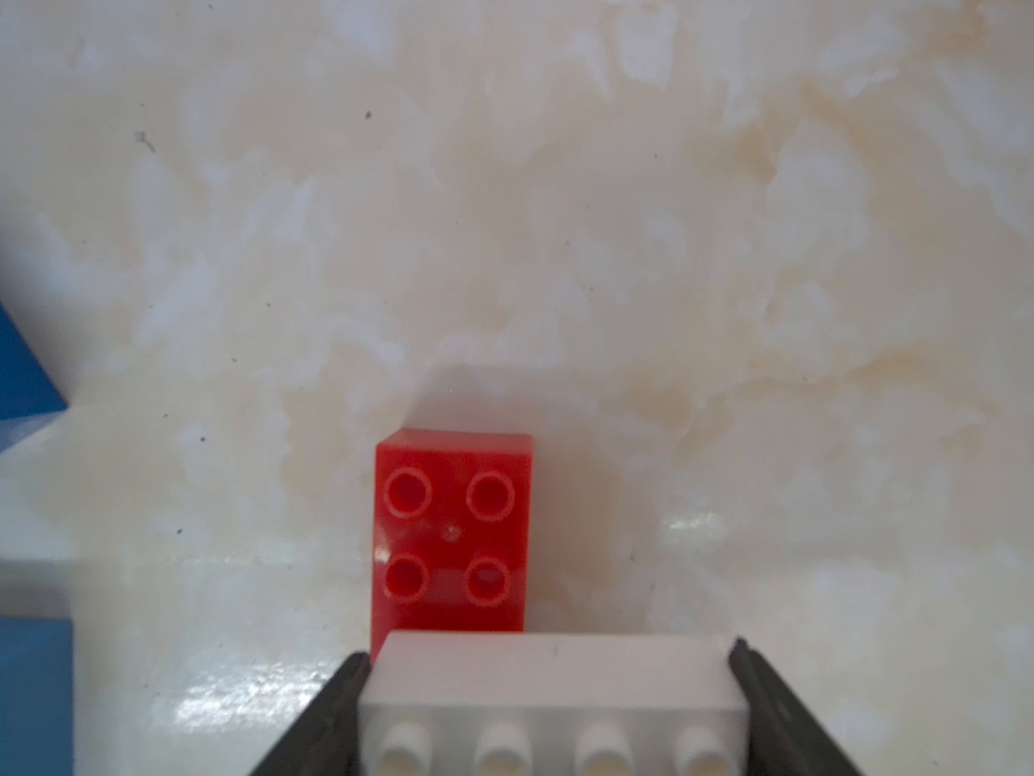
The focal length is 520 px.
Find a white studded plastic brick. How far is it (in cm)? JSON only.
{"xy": [554, 753], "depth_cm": 7.7}
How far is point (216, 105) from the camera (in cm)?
11.8
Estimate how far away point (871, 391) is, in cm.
12.7
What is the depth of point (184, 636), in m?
0.127
